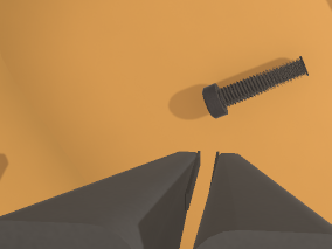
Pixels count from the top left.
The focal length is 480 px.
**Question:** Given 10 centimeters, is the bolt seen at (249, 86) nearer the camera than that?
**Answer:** No

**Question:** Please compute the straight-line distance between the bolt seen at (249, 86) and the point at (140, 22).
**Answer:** 58 millimeters

